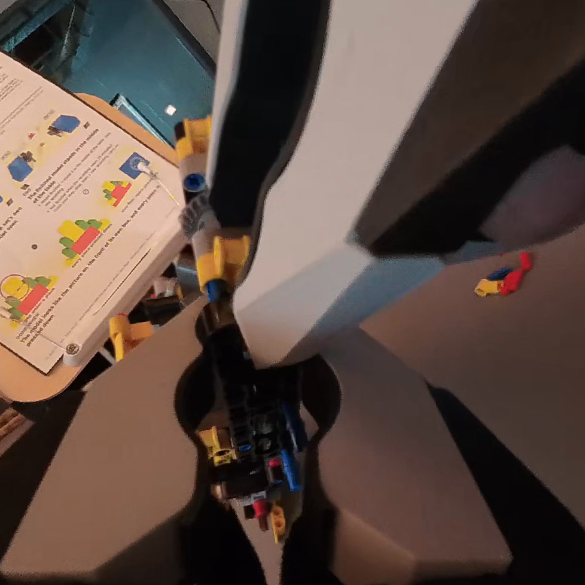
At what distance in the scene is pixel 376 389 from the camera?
0.310ft

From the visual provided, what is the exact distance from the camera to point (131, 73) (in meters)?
4.475

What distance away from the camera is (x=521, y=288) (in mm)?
289

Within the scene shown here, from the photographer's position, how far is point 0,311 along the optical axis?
19.08 inches

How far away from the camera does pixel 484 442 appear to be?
0.083m

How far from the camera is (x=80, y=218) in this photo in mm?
545

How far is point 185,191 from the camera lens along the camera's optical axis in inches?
5.59

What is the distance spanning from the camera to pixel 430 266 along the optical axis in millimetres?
62

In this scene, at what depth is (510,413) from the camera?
9.10 inches

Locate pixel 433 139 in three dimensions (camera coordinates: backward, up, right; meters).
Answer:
(-0.044, 0.013, 0.012)
